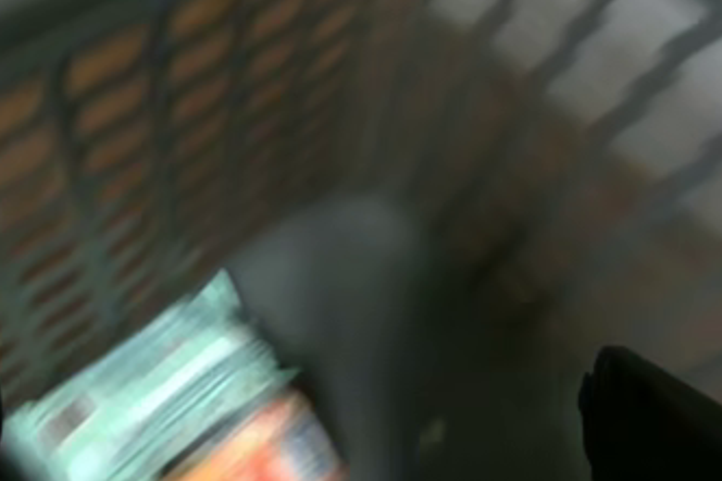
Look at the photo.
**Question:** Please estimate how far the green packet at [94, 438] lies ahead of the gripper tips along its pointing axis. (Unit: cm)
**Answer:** 15.2 cm or so.

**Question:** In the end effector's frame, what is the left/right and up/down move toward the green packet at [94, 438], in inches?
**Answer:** You'd move 3.3 in to the left and 7.3 in down.

